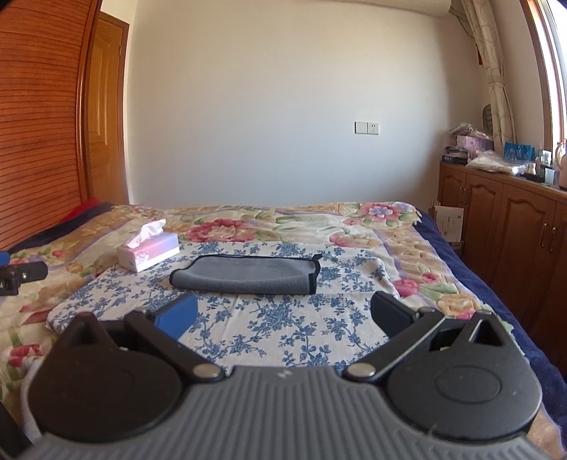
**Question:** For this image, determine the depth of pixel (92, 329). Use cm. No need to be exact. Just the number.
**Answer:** 6

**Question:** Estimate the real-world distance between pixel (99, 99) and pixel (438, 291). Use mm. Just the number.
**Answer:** 2193

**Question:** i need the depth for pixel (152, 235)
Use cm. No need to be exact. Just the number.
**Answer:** 61

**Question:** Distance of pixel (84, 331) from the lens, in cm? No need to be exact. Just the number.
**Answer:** 7

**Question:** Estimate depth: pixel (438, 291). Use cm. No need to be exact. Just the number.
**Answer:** 49

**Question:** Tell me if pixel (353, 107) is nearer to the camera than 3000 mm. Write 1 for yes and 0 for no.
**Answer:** 1

